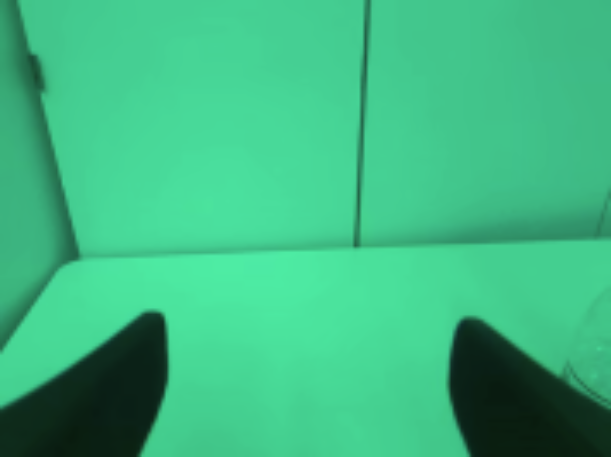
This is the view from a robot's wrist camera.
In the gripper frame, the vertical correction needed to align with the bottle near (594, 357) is 11.9 centimetres down.
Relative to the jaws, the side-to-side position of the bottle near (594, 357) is 18.0 centimetres to the right.
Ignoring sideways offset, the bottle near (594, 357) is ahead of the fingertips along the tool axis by 15.0 centimetres.
